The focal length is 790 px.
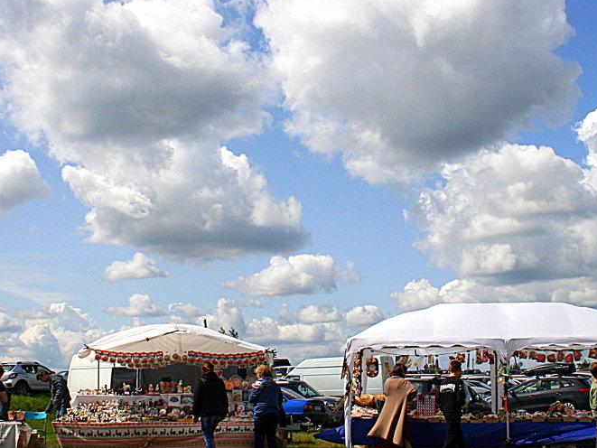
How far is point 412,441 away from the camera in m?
12.4

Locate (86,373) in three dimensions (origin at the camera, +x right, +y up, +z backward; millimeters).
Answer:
(-6972, -4938, -25987)

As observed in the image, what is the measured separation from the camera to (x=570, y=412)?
12.5 meters

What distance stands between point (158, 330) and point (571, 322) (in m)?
7.18

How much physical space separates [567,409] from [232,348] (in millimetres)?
5878

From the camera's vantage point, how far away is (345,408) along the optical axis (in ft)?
41.0

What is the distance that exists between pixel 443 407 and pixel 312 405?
9911 mm

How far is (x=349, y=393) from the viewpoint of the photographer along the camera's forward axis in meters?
12.7

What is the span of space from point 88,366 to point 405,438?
16490mm

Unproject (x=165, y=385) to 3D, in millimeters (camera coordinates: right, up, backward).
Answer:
(-2412, -2944, -14318)

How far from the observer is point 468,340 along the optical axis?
12.0 meters

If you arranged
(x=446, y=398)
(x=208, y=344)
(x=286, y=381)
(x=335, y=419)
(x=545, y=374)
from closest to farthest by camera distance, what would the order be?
(x=446, y=398), (x=208, y=344), (x=335, y=419), (x=286, y=381), (x=545, y=374)

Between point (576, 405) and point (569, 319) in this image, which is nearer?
point (569, 319)

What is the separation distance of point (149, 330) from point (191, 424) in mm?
2524

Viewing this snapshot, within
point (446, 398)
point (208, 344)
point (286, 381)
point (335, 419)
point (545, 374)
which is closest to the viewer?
point (446, 398)

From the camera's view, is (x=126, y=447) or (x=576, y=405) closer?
(x=126, y=447)

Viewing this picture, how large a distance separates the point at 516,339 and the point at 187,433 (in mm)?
5395

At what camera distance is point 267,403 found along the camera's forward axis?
40.2 feet

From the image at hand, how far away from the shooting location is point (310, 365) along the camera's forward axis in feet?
87.2

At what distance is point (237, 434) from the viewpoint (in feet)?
40.7

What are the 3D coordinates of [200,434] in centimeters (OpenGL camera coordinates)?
(-156, -335, -1243)

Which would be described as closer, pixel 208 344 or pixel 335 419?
pixel 208 344

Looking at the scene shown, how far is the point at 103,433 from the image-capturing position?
12.5m
